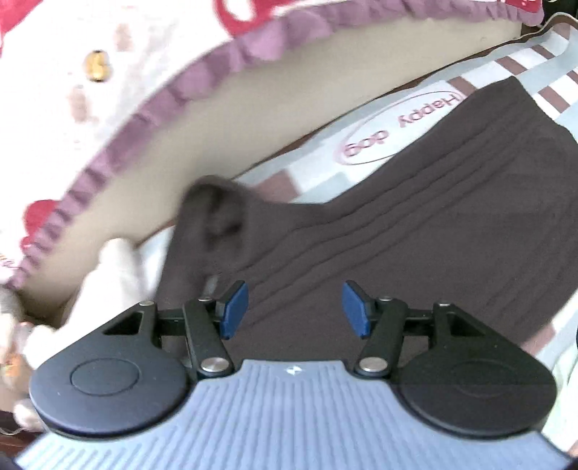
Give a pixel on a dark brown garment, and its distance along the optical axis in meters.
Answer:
[415,231], 0.312 meters

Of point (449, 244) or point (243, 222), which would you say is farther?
point (243, 222)

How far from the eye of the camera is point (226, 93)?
35.9 cm

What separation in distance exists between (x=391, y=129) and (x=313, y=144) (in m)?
0.132

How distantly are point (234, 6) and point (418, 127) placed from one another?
32.4cm

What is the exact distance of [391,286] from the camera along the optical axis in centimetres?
29.8

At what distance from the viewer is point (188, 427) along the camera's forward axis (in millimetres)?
43

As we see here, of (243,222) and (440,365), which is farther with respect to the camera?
(243,222)

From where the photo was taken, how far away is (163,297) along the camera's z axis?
36.2 centimetres

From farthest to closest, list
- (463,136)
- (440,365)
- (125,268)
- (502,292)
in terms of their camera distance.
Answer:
(125,268) > (463,136) > (502,292) > (440,365)

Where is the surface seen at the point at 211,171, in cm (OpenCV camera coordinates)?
(-15.6, -11.3, 47.6)

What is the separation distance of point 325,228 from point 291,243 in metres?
0.049

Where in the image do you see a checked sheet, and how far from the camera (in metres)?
(318, 174), 0.403 metres

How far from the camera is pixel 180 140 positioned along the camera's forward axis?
39.9 cm

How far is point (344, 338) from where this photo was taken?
0.961 ft

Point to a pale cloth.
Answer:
(112,275)

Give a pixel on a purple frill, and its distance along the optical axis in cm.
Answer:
(152, 109), 32.9 cm

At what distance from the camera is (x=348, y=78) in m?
0.396

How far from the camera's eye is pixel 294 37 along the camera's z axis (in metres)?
0.272

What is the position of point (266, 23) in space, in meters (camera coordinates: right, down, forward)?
(-0.034, -0.244, 0.244)

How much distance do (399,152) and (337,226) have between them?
144 mm
